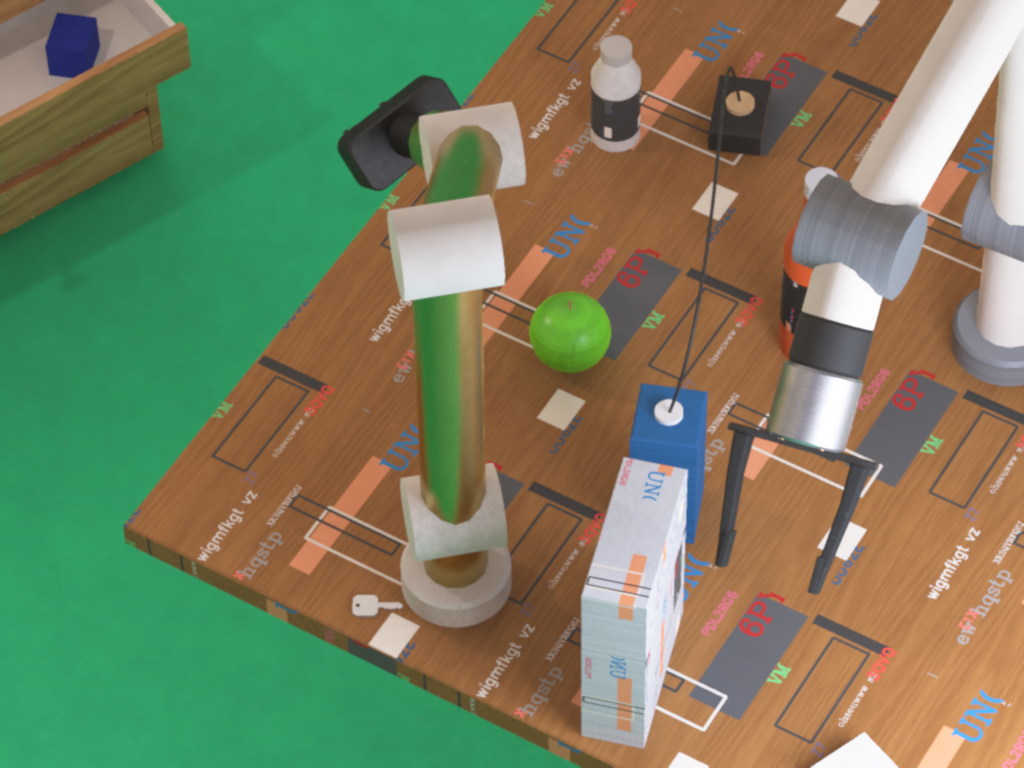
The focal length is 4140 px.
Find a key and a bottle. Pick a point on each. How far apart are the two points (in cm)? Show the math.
Key: pixel (371, 606), depth ≈ 369.8 cm
Bottle: pixel (615, 96), depth ≈ 396.9 cm
Difference across the image ≈ 52.5 cm
Depth difference = 396.9 - 369.8 = 27.1 cm
Total distance = sqrt(difference across the image^2 + depth difference^2) = sqrt(52.5^2 + 27.1^2) = 59.1 cm
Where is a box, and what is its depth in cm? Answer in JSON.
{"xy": [633, 602], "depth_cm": 344.1}
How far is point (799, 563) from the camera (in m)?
3.73
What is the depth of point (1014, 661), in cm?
365.6
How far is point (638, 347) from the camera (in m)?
3.88
